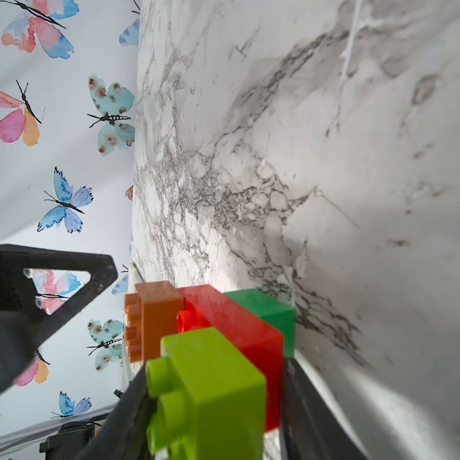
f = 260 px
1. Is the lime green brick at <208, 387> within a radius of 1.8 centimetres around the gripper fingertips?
no
